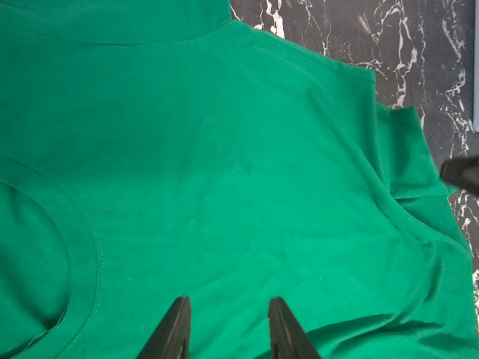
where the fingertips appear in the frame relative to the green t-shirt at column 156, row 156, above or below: Below
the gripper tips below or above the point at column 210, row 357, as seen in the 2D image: Above
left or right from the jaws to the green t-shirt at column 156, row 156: Left
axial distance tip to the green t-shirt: 13.0cm
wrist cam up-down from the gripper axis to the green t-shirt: 1.7cm up
